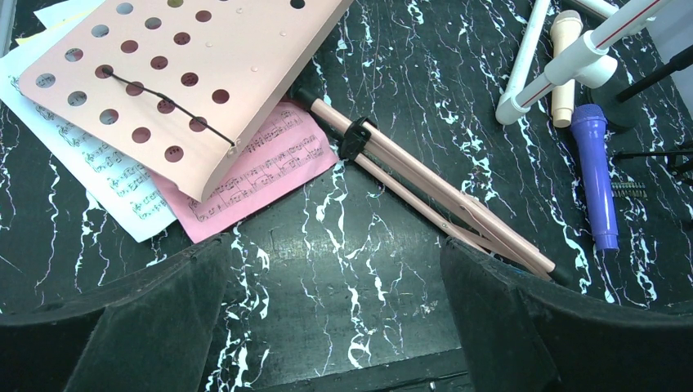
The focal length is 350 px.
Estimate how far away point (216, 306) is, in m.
0.136
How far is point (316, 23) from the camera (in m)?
0.416
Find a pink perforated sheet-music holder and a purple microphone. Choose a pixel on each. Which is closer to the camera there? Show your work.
Pink perforated sheet-music holder: pixel (217, 52), depth ≈ 42.4 cm
Purple microphone: pixel (587, 128), depth ≈ 54.6 cm
Depths: 42.4 < 54.6
Closer: pink perforated sheet-music holder
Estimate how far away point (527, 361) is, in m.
0.082
